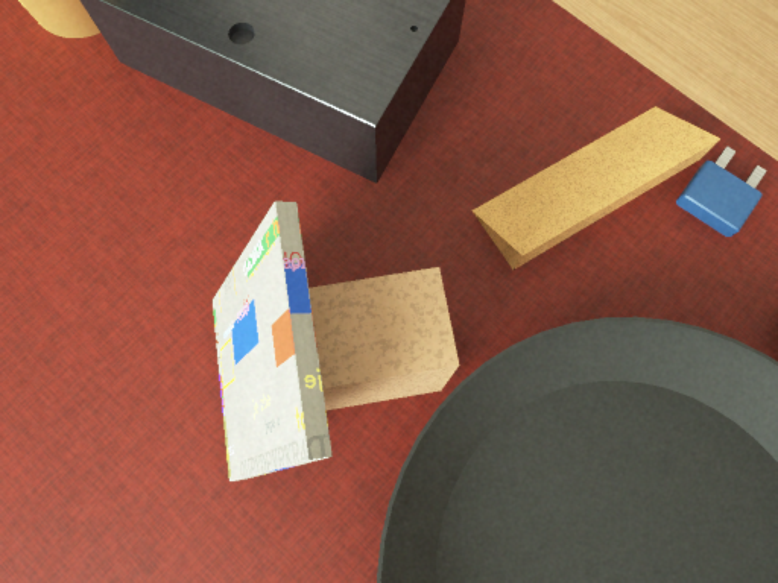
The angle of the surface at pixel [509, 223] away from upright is 60°.
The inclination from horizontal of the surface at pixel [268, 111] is 90°.
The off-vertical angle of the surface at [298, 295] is 64°.
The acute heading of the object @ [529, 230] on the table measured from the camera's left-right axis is 31°.
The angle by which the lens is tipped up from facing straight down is 16°.
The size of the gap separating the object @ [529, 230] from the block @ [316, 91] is 6 cm.
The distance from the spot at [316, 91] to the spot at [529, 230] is 15 cm.
